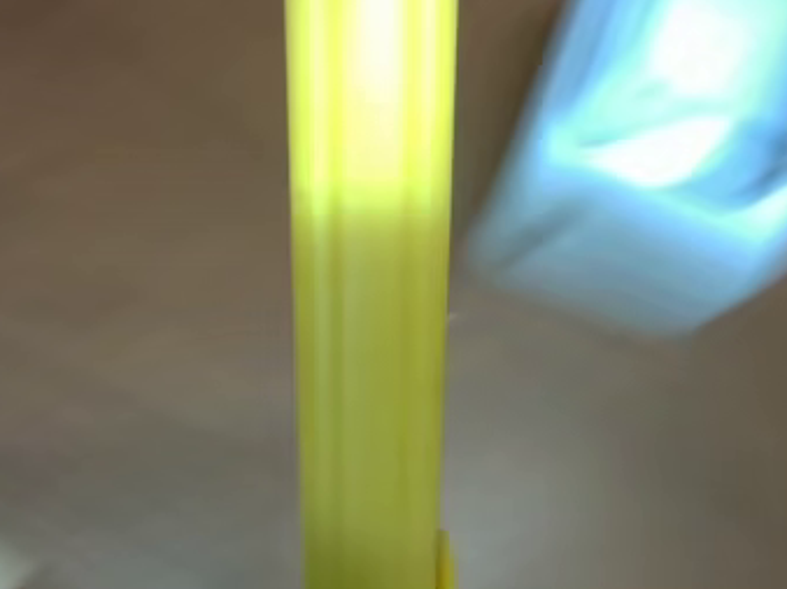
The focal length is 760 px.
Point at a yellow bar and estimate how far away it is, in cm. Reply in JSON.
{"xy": [371, 38], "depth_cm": 5.5}
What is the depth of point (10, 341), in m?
0.245
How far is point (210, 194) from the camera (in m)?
0.262
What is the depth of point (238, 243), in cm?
26.0
